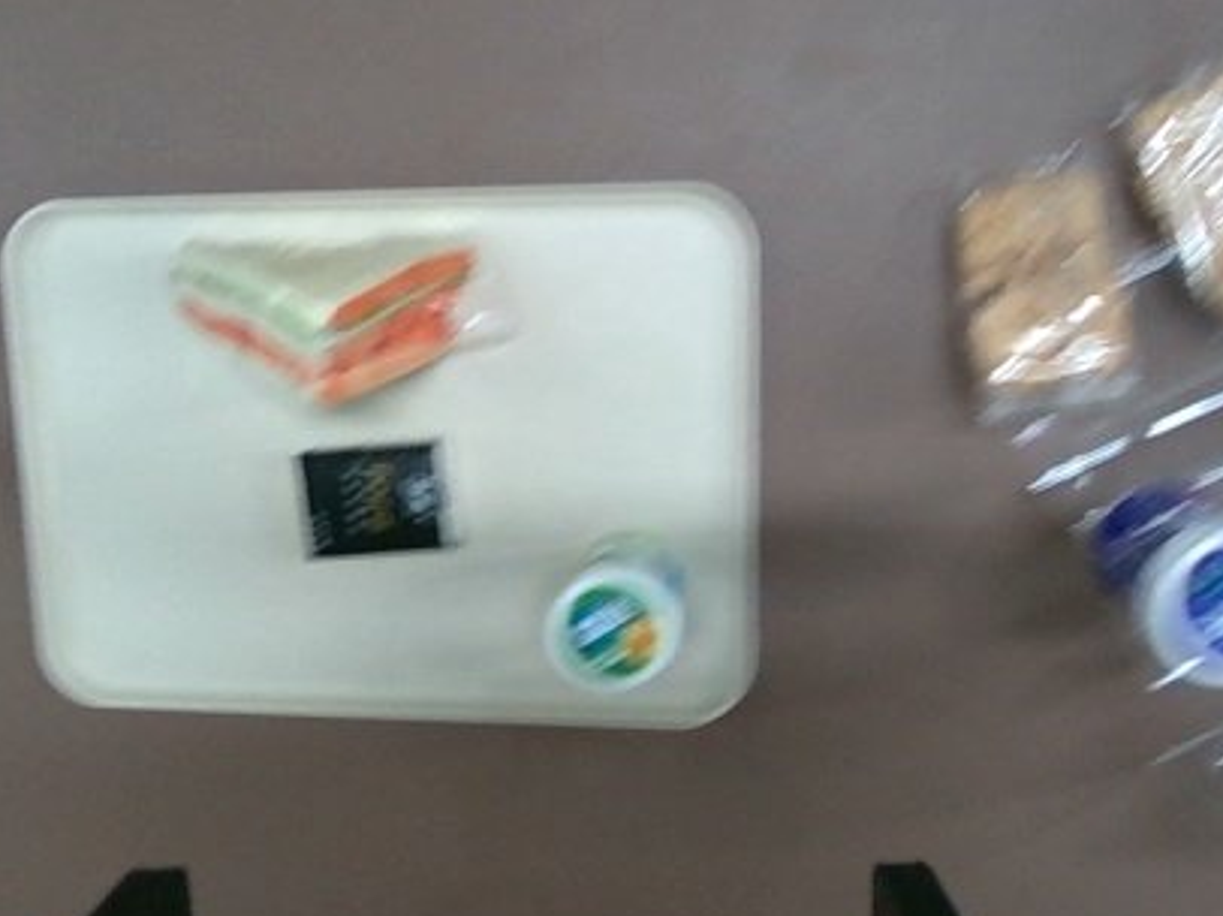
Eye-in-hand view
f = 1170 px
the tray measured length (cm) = 39.1
